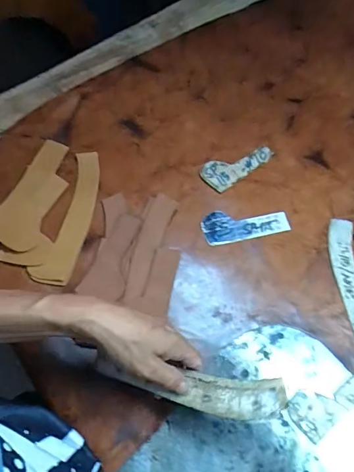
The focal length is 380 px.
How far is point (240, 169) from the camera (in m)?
0.588
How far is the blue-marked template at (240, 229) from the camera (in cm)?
54.4
